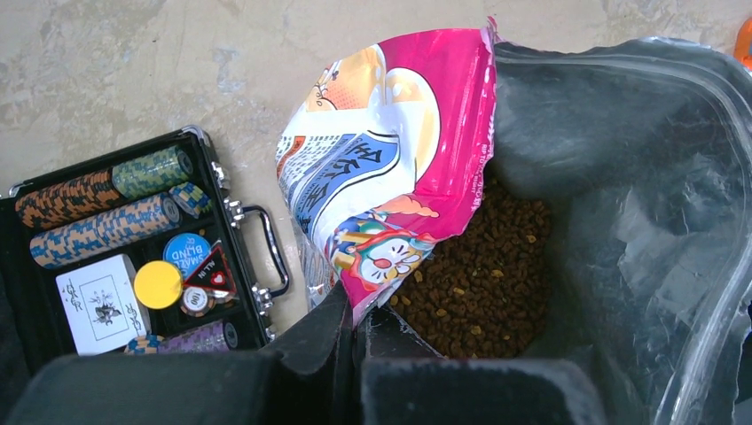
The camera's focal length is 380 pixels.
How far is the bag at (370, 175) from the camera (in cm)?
13.7
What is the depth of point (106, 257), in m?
0.39
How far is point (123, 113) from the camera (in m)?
0.43
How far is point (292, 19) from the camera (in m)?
0.45
